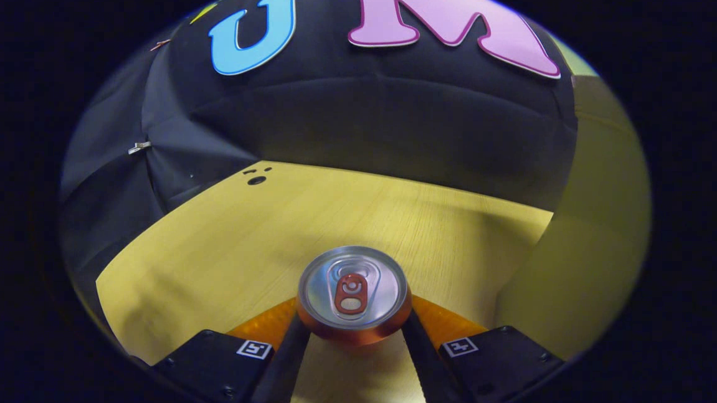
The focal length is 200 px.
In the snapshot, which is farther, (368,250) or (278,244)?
(278,244)

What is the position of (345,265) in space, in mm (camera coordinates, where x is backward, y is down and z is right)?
(-100, 38, -7)

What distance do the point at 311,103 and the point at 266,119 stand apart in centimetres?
15.5

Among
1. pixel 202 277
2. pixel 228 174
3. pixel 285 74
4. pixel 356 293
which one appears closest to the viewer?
pixel 356 293

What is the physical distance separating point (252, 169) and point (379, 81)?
20.60 inches

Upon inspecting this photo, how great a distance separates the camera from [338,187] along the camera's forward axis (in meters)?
0.450

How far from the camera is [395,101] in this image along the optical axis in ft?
1.020

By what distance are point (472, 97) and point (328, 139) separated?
329mm

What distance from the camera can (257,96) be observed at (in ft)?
1.243

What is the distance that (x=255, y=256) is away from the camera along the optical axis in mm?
268

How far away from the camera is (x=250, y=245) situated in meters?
0.289

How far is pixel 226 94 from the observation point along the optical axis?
0.371 metres

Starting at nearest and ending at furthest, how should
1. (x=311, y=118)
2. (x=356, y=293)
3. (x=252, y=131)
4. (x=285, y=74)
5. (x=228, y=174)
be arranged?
(x=356, y=293) < (x=285, y=74) < (x=311, y=118) < (x=252, y=131) < (x=228, y=174)

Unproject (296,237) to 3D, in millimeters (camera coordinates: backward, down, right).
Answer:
(-308, 65, -99)

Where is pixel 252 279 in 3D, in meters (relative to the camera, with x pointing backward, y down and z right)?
(-0.227, 0.119, -0.145)

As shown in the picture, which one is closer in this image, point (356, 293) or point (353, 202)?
point (356, 293)

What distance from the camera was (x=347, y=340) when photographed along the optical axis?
73 mm

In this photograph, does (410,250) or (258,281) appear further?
(410,250)

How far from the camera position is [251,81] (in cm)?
33.6

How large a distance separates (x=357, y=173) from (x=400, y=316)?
457 millimetres

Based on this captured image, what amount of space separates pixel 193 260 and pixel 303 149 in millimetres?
407

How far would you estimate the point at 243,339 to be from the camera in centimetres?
5.7

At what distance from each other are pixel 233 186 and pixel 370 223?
0.429m
